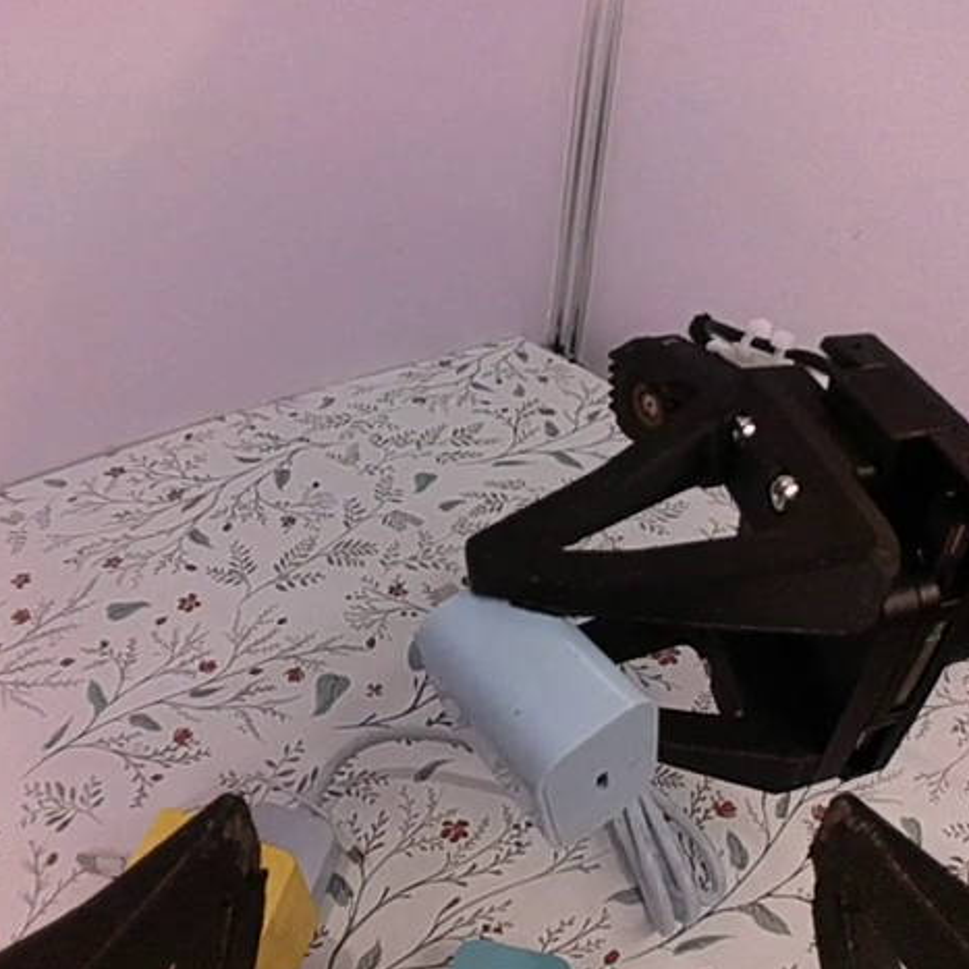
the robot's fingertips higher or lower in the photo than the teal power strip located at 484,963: Higher
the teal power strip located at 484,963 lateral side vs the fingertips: Left
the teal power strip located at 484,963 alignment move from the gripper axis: Left: 2.1 cm, down: 19.0 cm
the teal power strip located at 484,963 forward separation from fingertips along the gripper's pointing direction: 7.4 cm
